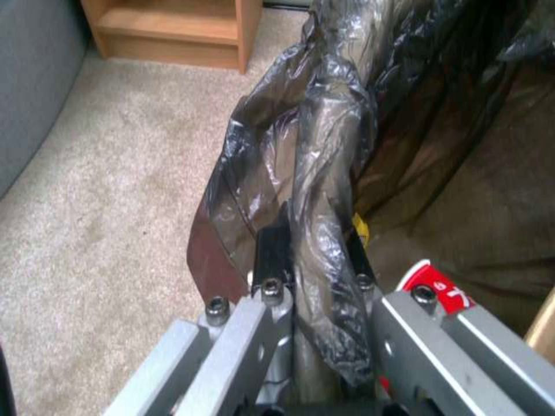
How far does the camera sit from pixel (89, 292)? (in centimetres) 42 centimetres
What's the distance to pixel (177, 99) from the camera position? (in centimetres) 66 centimetres
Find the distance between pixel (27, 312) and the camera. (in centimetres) 40 centimetres
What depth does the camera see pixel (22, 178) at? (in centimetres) 52 centimetres
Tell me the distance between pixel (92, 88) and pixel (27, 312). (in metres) 0.43 metres
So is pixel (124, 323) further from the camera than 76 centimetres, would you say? no
